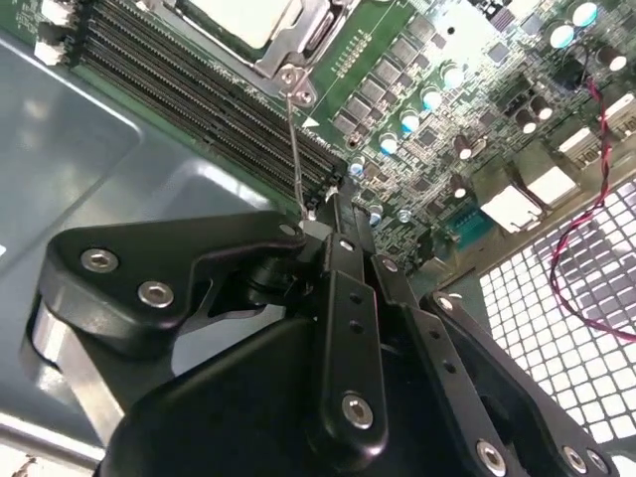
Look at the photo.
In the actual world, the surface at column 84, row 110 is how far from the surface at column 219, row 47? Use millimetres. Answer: 76 millimetres
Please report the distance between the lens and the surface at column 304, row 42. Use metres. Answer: 0.170 metres
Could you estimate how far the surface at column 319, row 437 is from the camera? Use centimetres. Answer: 6.1 centimetres
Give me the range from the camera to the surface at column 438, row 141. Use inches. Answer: 7.7 inches
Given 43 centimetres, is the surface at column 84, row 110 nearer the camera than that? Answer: yes
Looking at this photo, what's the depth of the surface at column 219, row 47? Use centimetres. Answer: 17.9 centimetres
